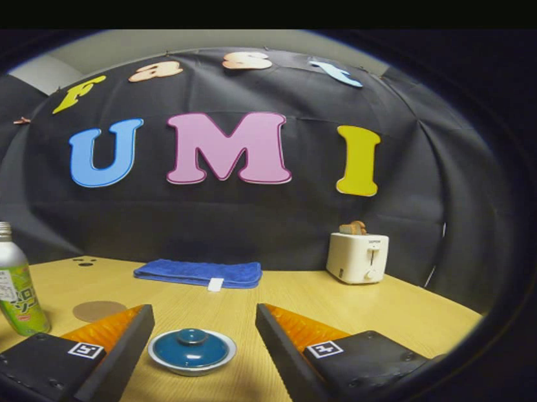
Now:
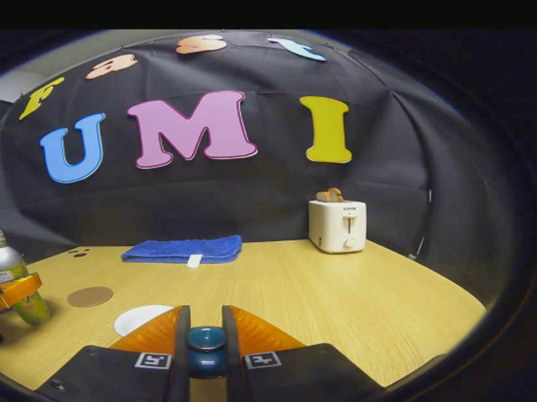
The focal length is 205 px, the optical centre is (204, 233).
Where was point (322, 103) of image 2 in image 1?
[357, 133]
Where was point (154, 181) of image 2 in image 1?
[181, 198]
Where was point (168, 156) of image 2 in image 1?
[202, 173]
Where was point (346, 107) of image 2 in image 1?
[378, 138]
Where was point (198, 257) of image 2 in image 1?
[220, 281]
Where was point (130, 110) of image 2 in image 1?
[170, 120]
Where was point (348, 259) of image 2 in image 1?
[367, 289]
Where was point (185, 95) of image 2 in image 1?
[227, 112]
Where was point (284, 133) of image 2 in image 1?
[317, 164]
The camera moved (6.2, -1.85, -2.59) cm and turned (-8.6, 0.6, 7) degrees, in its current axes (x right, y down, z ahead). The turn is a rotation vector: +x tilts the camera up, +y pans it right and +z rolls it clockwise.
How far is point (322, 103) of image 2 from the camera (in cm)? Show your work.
In image 1: (357, 133)
Lens distortion: too large to triangulate
Depth: about 40.4 cm
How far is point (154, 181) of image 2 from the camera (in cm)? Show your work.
In image 1: (181, 198)
Lens distortion: too large to triangulate
Depth: about 61.8 cm
